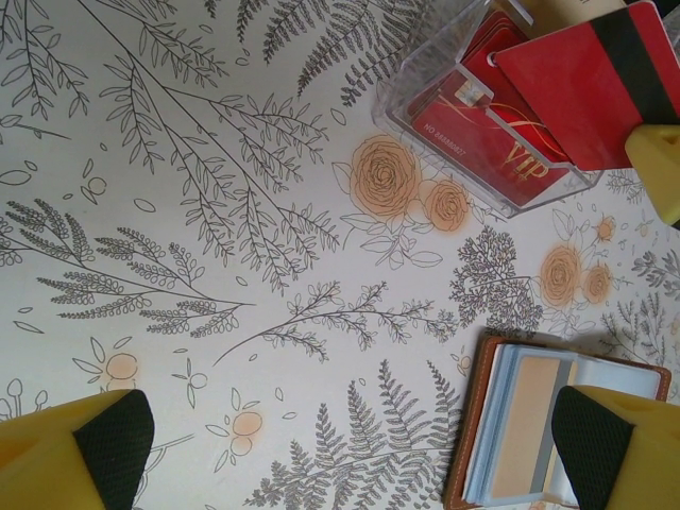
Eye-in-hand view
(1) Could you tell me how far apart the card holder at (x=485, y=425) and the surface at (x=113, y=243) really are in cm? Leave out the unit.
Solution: 21.2
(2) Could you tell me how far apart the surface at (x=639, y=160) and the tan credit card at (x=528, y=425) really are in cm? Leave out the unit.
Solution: 16.3
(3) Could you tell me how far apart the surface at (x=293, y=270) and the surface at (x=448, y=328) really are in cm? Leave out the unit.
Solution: 9.8
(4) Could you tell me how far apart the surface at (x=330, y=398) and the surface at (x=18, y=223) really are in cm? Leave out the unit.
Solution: 14.4
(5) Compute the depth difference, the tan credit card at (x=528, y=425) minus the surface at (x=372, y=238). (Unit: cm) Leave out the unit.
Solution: 4.8
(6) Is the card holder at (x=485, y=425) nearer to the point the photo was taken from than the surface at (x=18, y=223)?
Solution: no
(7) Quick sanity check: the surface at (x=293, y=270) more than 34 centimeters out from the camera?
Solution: no
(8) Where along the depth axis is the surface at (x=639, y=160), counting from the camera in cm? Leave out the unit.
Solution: 16.8
